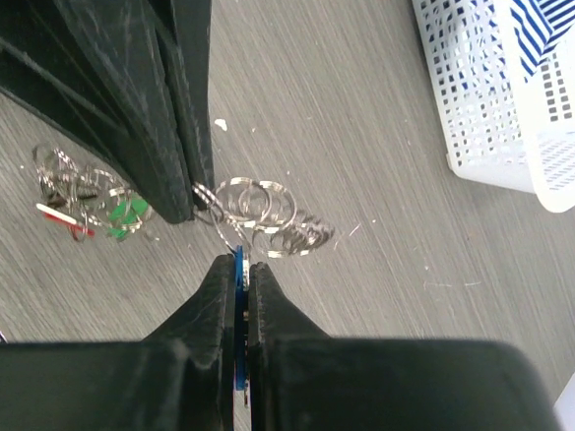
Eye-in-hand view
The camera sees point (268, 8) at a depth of 33.9 centimeters.
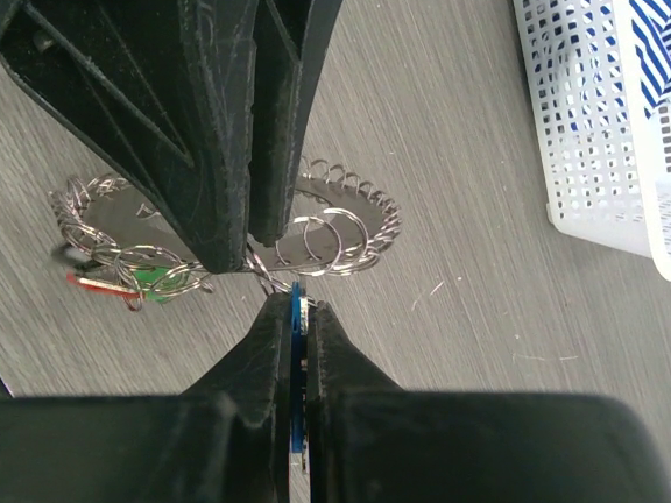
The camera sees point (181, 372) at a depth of 27.5 centimeters.
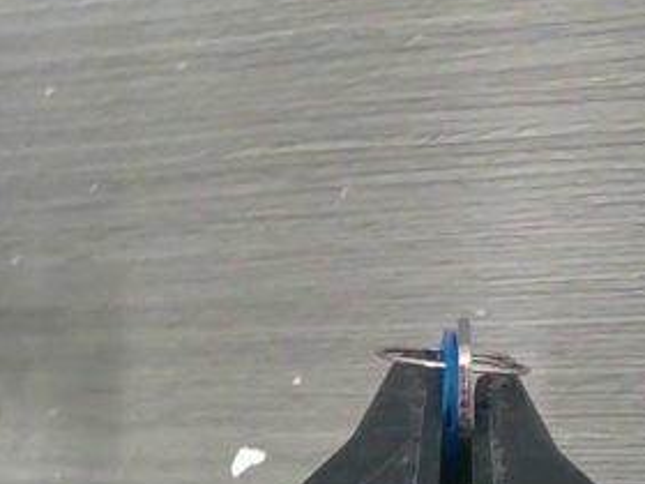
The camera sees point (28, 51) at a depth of 33.3 centimeters.
